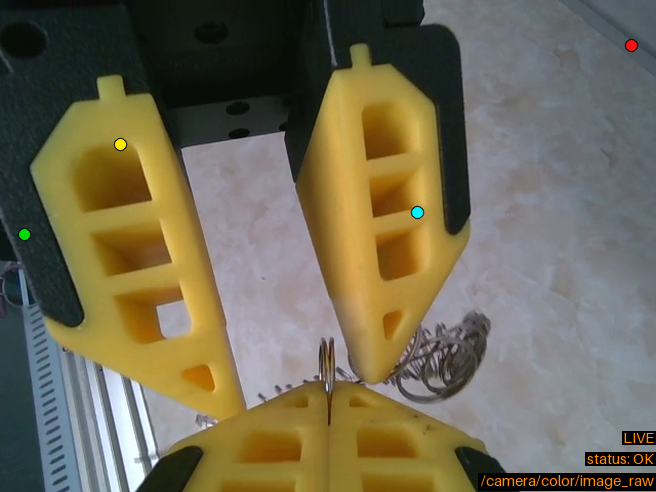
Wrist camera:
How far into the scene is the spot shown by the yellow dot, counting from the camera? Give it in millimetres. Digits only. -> 64
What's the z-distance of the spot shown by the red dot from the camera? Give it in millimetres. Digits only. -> 504
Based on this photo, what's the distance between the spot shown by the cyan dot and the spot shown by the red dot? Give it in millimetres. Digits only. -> 613
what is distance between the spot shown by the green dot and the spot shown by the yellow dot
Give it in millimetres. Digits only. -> 20
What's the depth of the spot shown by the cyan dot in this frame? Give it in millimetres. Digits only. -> 80
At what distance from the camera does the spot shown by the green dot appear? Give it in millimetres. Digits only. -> 62
